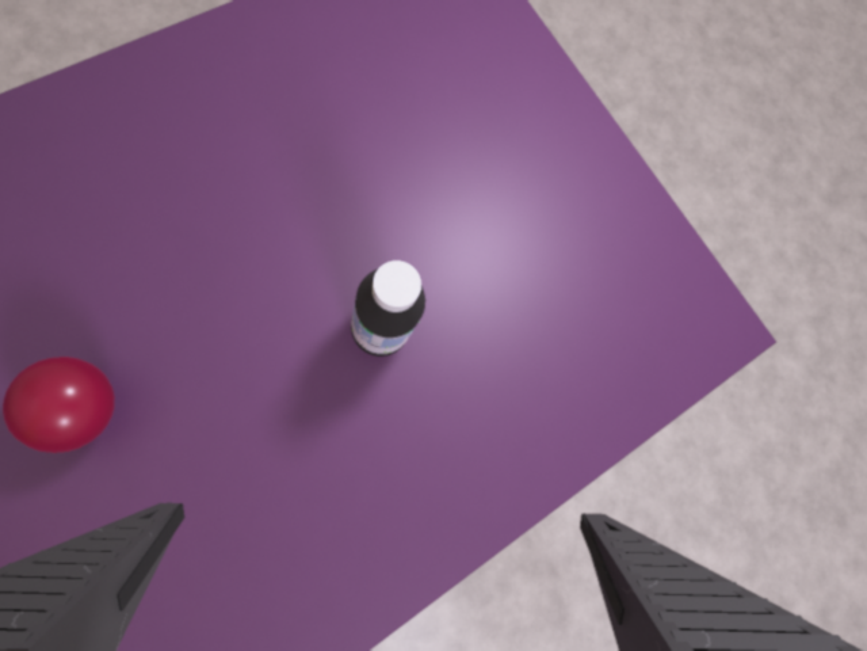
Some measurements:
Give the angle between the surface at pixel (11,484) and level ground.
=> 0 deg
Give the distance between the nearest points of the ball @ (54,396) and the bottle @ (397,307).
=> 7.1 inches
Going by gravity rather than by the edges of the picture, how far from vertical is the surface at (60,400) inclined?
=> 67 deg
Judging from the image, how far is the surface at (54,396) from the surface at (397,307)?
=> 9.1 inches
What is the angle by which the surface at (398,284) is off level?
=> 0 deg
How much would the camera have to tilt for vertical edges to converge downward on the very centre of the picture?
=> 17 deg
